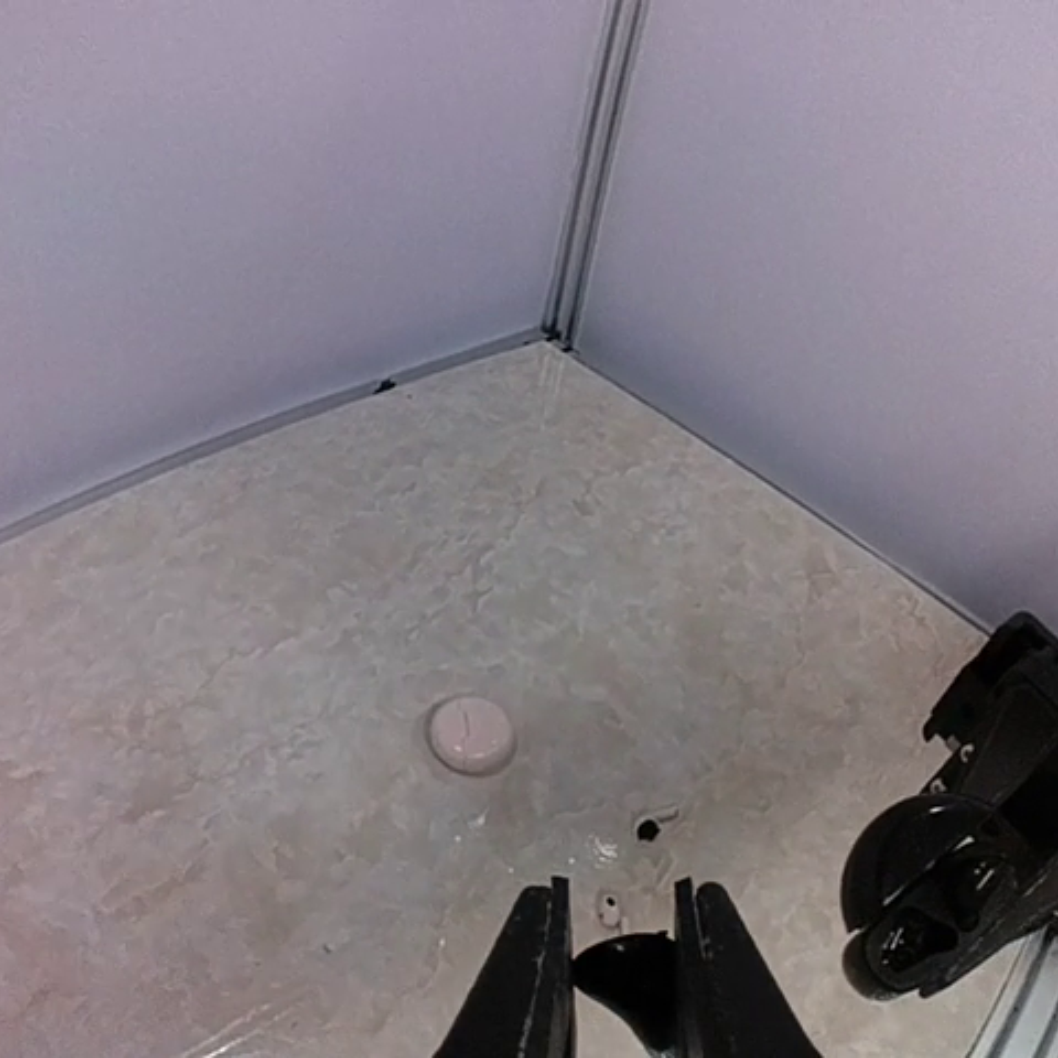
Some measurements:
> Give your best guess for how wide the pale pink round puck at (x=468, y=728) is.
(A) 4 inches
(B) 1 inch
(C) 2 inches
(C) 2 inches
